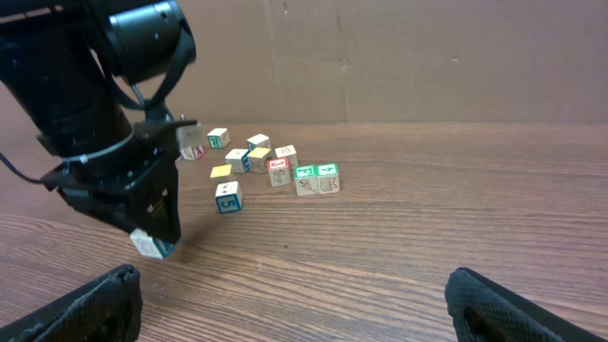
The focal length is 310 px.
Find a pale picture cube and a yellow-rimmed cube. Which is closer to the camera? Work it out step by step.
Pale picture cube: at (229, 195), depth ≈ 41.5 cm
Yellow-rimmed cube: at (222, 176), depth ≈ 45.8 cm
Depths: 41.5 < 45.8
Closer to the camera: pale picture cube
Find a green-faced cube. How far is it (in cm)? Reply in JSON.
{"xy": [218, 136], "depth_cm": 59.9}
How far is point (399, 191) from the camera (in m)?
0.41
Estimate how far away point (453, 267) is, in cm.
29.7
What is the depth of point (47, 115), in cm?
20.9
